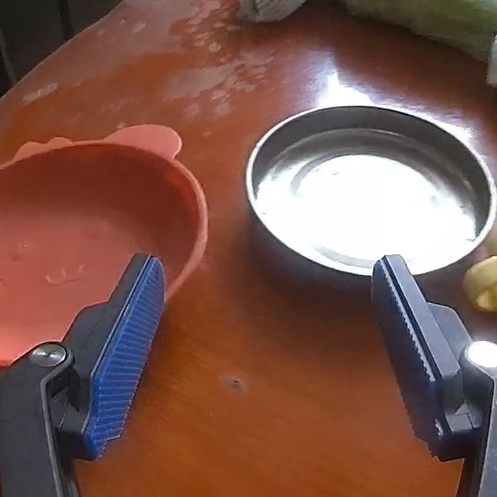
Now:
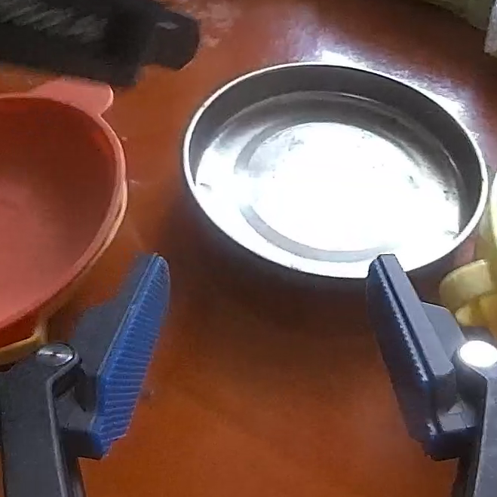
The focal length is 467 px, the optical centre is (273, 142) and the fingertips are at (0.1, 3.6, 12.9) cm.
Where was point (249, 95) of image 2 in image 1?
[292, 135]
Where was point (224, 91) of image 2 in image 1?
[272, 133]
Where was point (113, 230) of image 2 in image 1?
[199, 254]
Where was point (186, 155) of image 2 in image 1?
[250, 189]
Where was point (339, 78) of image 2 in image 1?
[365, 116]
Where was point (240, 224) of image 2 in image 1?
[302, 245]
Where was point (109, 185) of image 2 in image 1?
[192, 217]
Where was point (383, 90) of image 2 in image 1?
[403, 124]
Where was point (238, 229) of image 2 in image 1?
[297, 248]
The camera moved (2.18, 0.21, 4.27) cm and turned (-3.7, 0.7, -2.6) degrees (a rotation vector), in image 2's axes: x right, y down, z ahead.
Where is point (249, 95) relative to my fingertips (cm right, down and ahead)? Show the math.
Match in image 1: (292, 135)
Lens distortion: small
Without the rotation = (292, 135) rotated by (3.7, -0.7, 2.6) degrees = (287, 106)
Shift in x = 287 - 249 = 38 px
Pixels from centre = 287 - 273 = 14 px
Depth = (focal length * move right - pixels from centre * move ahead) / shift = (467 * 2.18 - 14 * 4.27) / 38 = (1018.06 - 59.78) / 38 = 958.28 / 38 = 25.2 cm
Right of the camera = (x - centre x) * depth / focal length = (249 - 273) * 25.2 / 467 = -1.3 cm
Down from the camera = (y - centre y) * depth / focal length = (95 - 142) * 25.2 / 467 = -2.5 cm
From the fingertips = (right, down, depth) - fingertips = (-1.3, -2.5, 25.2) - (0.1, 3.6, 12.9) = (-1.4, -6.1, 12.3) cm
Is that point where the fingertips would close? no
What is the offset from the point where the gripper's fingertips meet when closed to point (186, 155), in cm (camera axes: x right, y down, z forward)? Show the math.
Match in image 1: (250, 189)
Lens distortion: small
Without the rotation = (250, 189) rotated by (3.7, -0.7, 2.6) degrees = (243, 158)
Shift in x = 243 - 186 = 57 px
Pixels from centre = 243 - 273 = -30 px
Depth = (focal length * move right - pixels from centre * move ahead) / shift = (467 * 2.18 - (-30) * 4.27) / 57 = (1018.06 - (-128.1)) / 57 = 1146.16 / 57 = 20.1 cm
Right of the camera = (x - centre x) * depth / focal length = (186 - 273) * 20.1 / 467 = -3.7 cm
Down from the camera = (y - centre y) * depth / focal length = (155 - 142) * 20.1 / 467 = 0.6 cm
From the fingertips = (right, down, depth) - fingertips = (-3.7, 0.6, 20.1) - (0.1, 3.6, 12.9) = (-3.8, -3.0, 7.2) cm
Is that point where the fingertips would close? no
